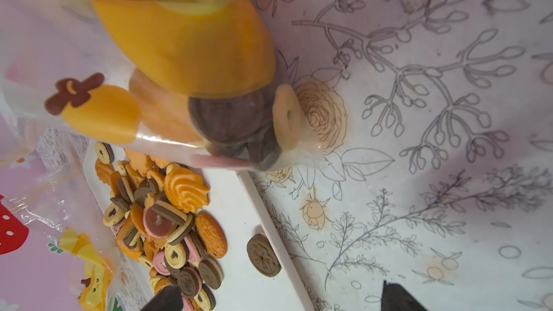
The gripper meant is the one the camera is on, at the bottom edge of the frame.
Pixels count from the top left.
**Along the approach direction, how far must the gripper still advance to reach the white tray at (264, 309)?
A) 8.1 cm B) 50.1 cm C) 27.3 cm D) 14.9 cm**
A) 8.1 cm

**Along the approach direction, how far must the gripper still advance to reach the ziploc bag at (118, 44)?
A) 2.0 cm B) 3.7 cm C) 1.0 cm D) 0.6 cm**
B) 3.7 cm

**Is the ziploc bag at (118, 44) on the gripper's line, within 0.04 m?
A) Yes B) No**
B) No

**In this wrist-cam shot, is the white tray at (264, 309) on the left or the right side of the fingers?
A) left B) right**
A) left

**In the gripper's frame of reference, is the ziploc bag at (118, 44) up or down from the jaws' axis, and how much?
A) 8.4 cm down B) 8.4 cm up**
B) 8.4 cm up

